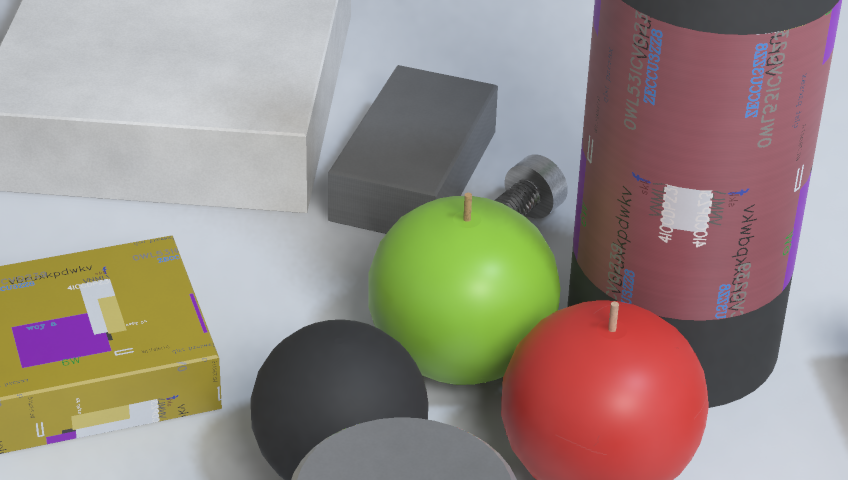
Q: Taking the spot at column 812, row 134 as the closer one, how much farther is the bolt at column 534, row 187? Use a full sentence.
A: The range offset of the bolt at column 534, row 187 beyond the spot at column 812, row 134 is 12.1 cm.
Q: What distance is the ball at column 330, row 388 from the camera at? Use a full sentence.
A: The estimated depth of the ball at column 330, row 388 from the camera is 59.7 cm.
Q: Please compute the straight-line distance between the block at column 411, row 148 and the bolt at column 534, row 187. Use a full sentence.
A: The Euclidean distance from the block at column 411, row 148 to the bolt at column 534, row 187 measures 4.9 cm.
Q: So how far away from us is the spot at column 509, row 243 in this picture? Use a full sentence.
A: The z-distance from the camera to the spot at column 509, row 243 is 64.7 cm.
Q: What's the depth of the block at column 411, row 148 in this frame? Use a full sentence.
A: From where the picture was taken, the block at column 411, row 148 is about 74.6 cm away.
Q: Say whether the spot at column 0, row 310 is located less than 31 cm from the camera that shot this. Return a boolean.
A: False
